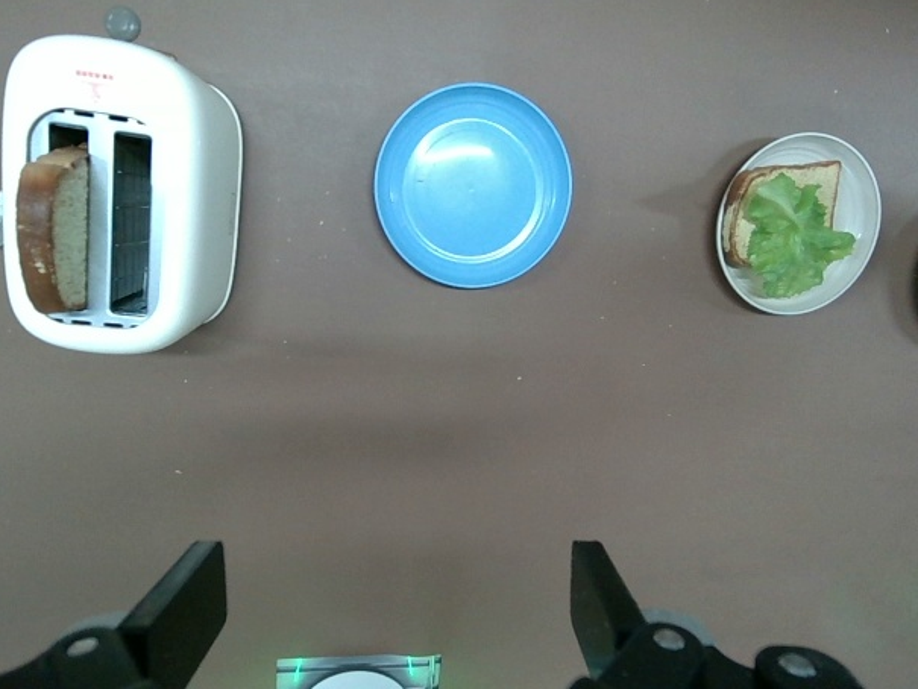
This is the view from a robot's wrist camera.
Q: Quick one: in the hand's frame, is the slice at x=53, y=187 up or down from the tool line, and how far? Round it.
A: The up/down move of the end effector in its own frame that lines it up with the slice at x=53, y=187 is 5 in up.
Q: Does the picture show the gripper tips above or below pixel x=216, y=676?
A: The gripper tips appear above pixel x=216, y=676 in the picture.
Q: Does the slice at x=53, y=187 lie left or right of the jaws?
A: Measured against the claw, the slice at x=53, y=187 lies left.
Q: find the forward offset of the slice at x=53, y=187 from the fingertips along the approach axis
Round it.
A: The axial distance from the jaws to the slice at x=53, y=187 is 8 in.
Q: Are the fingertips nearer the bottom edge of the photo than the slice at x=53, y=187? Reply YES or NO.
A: YES.
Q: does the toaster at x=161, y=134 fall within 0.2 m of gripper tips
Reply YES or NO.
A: NO
